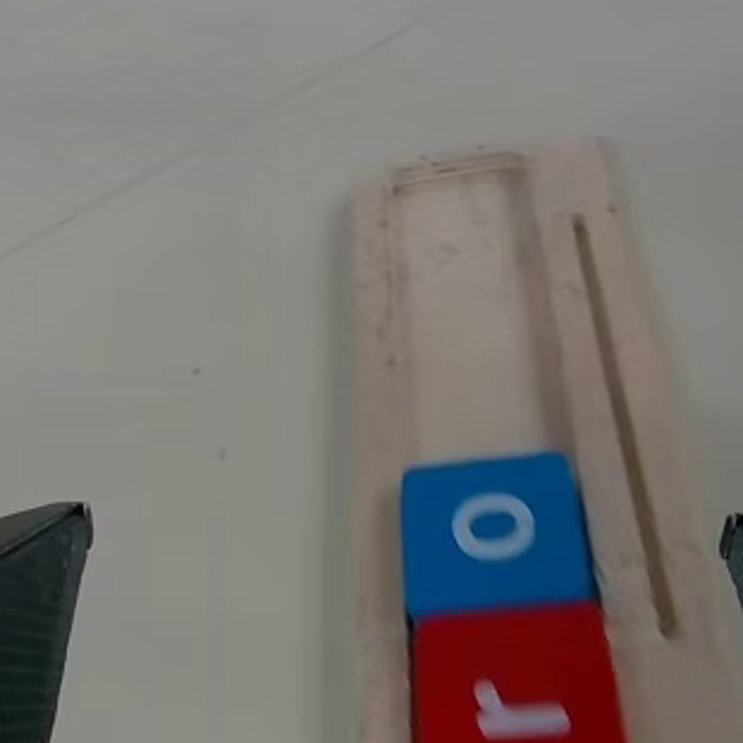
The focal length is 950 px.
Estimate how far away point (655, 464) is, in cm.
19.2
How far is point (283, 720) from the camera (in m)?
0.173
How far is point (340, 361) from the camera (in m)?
0.237
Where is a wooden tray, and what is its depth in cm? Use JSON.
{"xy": [505, 326], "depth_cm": 23.0}
